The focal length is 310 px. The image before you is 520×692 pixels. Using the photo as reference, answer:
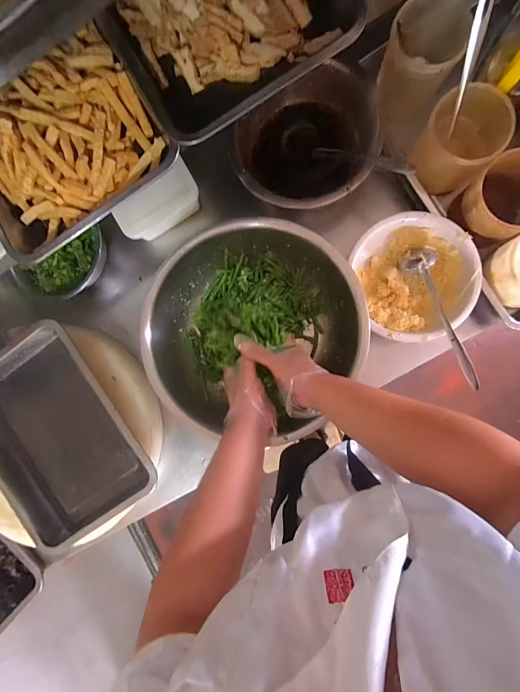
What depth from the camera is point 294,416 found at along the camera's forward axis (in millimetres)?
486

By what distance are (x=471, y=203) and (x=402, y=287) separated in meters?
0.169

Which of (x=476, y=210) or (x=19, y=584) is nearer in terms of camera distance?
(x=476, y=210)

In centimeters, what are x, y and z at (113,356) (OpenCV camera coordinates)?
(-30.3, 2.2, 64.9)

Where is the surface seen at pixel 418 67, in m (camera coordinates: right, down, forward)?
(0.276, -0.484, 0.547)

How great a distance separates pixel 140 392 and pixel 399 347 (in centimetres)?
55.5

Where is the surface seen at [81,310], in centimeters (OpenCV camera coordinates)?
(-40.1, -7.9, 70.6)

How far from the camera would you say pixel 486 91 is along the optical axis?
53.0cm

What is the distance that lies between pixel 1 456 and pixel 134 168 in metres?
0.662

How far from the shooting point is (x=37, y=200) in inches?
17.92

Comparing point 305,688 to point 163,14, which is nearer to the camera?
point 305,688

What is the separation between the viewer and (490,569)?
199mm

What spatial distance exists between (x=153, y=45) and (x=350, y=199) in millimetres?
458

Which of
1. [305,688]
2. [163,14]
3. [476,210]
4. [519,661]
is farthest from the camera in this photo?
[476,210]

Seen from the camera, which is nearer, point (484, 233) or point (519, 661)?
point (519, 661)

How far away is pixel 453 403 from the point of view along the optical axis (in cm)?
151.4

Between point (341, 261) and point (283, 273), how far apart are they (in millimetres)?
141

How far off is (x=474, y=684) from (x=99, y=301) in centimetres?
79.2

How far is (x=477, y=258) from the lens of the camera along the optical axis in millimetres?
549

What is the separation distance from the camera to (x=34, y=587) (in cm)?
73.1

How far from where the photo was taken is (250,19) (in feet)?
1.368

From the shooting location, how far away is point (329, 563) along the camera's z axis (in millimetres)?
279

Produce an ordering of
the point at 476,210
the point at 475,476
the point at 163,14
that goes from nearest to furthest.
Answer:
1. the point at 475,476
2. the point at 163,14
3. the point at 476,210
